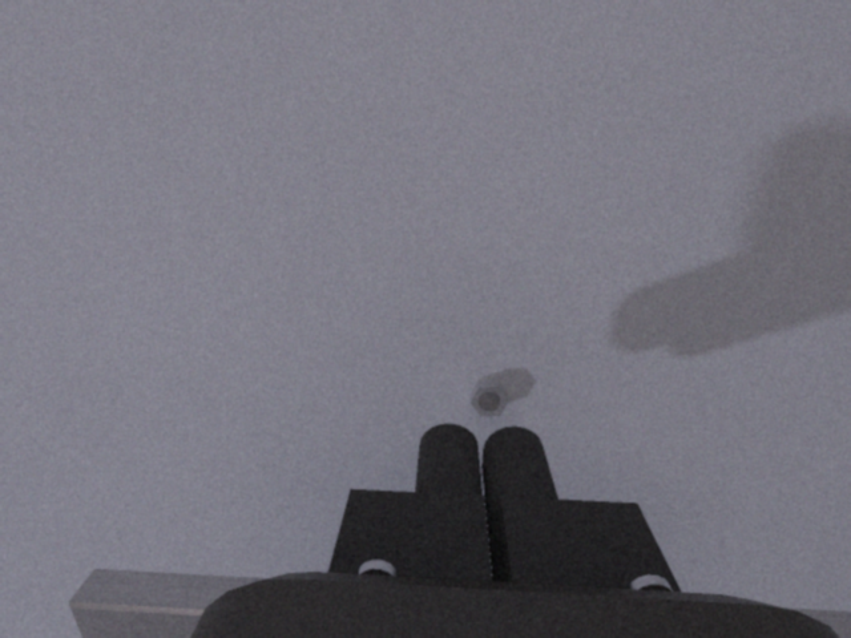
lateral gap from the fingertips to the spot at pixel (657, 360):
right by 51 mm
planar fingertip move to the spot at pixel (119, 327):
left by 107 mm and up by 15 mm
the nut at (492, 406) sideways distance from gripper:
right by 6 mm
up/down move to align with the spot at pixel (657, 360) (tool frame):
up by 11 mm
